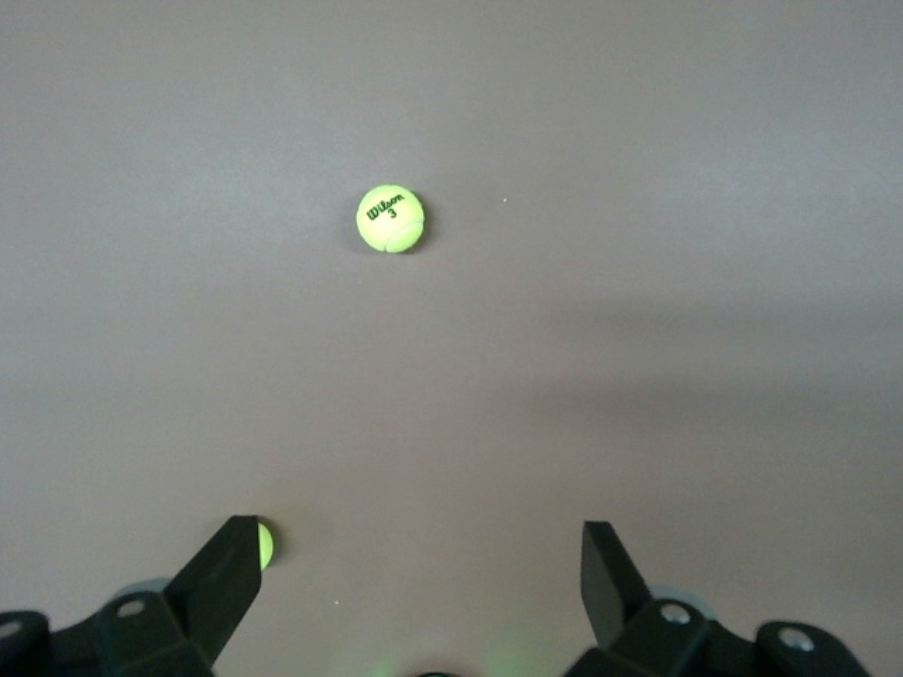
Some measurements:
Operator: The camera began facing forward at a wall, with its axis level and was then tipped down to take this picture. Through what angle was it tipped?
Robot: 81 degrees
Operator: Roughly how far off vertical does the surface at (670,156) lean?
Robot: 90 degrees
